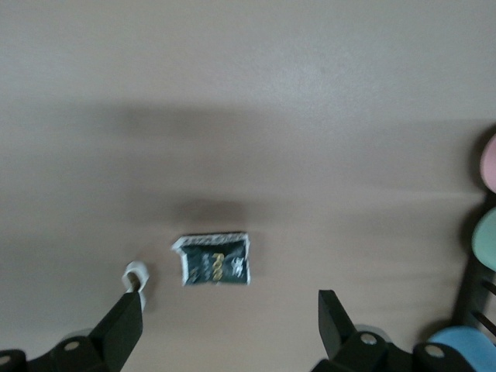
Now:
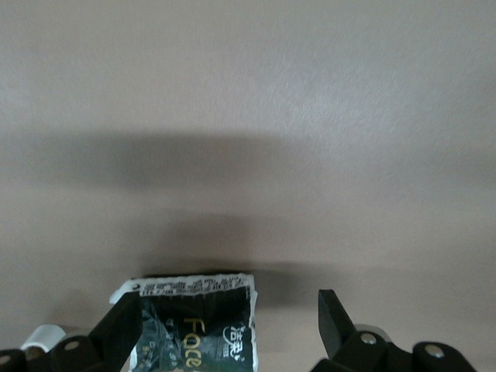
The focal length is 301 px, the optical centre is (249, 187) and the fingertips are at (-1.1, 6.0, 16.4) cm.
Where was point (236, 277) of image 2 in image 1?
[239, 234]
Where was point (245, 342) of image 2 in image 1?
[243, 266]
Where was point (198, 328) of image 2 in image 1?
[220, 258]
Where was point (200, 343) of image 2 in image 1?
[221, 265]
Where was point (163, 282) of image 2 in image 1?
[200, 237]
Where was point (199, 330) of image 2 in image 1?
[221, 259]
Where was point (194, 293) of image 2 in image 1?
[217, 243]
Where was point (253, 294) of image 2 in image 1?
[247, 243]
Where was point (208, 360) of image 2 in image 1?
[224, 276]
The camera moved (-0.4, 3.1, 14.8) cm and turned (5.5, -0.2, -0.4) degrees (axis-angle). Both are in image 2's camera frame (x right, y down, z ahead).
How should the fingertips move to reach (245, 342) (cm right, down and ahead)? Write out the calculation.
Same point in image 1: (243, 266)
Lens distortion: small
Corrected for the turn = (243, 266) rotated by (-5.5, 0.2, 0.4) degrees = (243, 298)
Parallax in y = 298 − 342 = -44 px
Pixels from centre = 298 − 187 = 111 px
Depth = (focal length × move down − pixels from centre × move ahead) / parallax = (301 × 3.1 − 111 × 14.8) / (-44) = (933.1 − 1642.8) / (-44) = -709.7 / (-44) = 16.1 cm
Right of the camera = (x − centre x) × depth / focal length = (245 − 249) × 16.1 / 301 = -0.2 cm
Down from the camera = (y − centre y) × depth / focal length = (342 − 187) × 16.1 / 301 = 8.3 cm
Offset = (right, down, depth) − fingertips = (-0.2, 8.3, 16.1) − (-1.1, 6.0, 16.4) = (0.9, 2.3, -0.3) cm
Between the fingers? no
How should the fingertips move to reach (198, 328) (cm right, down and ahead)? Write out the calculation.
Same point in image 1: (220, 258)
Lens distortion: small
Corrected for the turn = (220, 258) rotated by (-5.5, 0.2, 0.4) degrees = (220, 289)
Parallax in y = 289 − 328 = -39 px
Pixels from centre = 289 − 187 = 102 px
Depth = (focal length × move down − pixels from centre × move ahead) / parallax = (301 × 3.1 − 102 × 14.8) / (-39) = (933.1 − 1509.6) / (-39) = -576.5 / (-39) = 14.8 cm
Right of the camera = (x − centre x) × depth / focal length = (198 − 249) × 14.8 / 301 = -2.5 cm
Down from the camera = (y − centre y) × depth / focal length = (328 − 187) × 14.8 / 301 = 6.9 cm
Offset = (right, down, depth) − fingertips = (-2.5, 6.9, 14.8) − (-1.1, 6.0, 16.4) = (-1.4, 0.9, -1.6) cm
Between the fingers? yes
